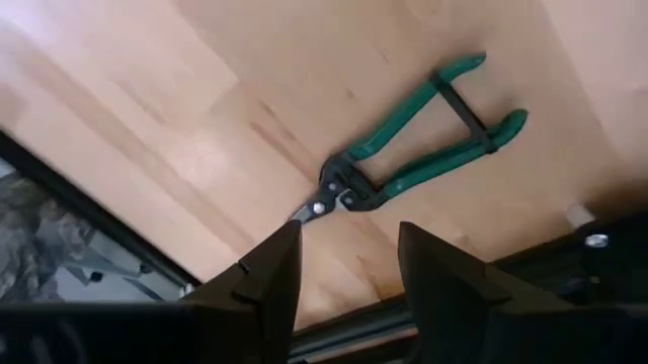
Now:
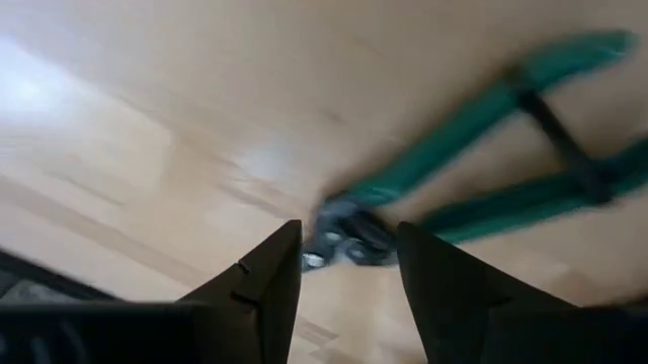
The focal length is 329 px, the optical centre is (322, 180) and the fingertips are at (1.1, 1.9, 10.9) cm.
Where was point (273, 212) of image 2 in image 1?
[286, 155]
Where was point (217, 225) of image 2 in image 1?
[237, 157]
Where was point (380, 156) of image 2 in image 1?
[367, 121]
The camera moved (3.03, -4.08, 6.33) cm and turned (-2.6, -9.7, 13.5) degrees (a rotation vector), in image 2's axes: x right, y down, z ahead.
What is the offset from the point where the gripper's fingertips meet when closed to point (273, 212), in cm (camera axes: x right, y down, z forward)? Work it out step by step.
Match in image 1: (286, 155)
Lens distortion: small
With the camera's turn undone = (286, 155) rotated by (2.6, 9.7, -13.5) degrees = (335, 143)
Disparity in y = 143 - 212 = -69 px
Pixels from centre = 143 - 180 = -37 px
Depth = (focal length * move down - pixels from centre * move ahead) / disparity = (329 * (-4.08) - (-37) * 6.33) / (-69) = (-1342.32 - (-234.21)) / (-69) = -1108.11 / (-69) = 16.1 cm
Right of the camera = (x - centre x) * depth / focal length = (273 - 322) * 16.1 / 329 = -2.4 cm
Down from the camera = (y - centre y) * depth / focal length = (212 - 180) * 16.1 / 329 = 1.6 cm
From the fingertips = (right, down, depth) - fingertips = (-2.4, 1.6, 16.1) - (1.1, 1.9, 10.9) = (-3.5, -0.3, 5.2) cm
Between the fingers? no
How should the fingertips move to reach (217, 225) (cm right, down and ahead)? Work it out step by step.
Match in image 1: (237, 157)
Lens distortion: small
With the camera's turn undone = (237, 157) rotated by (2.6, 9.7, -13.5) degrees = (289, 156)
Disparity in x = 289 - 217 = 72 px
Pixels from centre = 289 - 322 = -33 px
Depth = (focal length * move right - pixels from centre * move ahead) / disparity = (329 * 3.03 - (-33) * 6.33) / 72 = (996.87 - (-208.89)) / 72 = 1205.76 / 72 = 16.7 cm
Right of the camera = (x - centre x) * depth / focal length = (217 - 322) * 16.7 / 329 = -5.3 cm
Down from the camera = (y - centre y) * depth / focal length = (225 - 180) * 16.7 / 329 = 2.3 cm
From the fingertips = (right, down, depth) - fingertips = (-5.3, 2.3, 16.7) - (1.1, 1.9, 10.9) = (-6.4, 0.4, 5.8) cm
Between the fingers? no
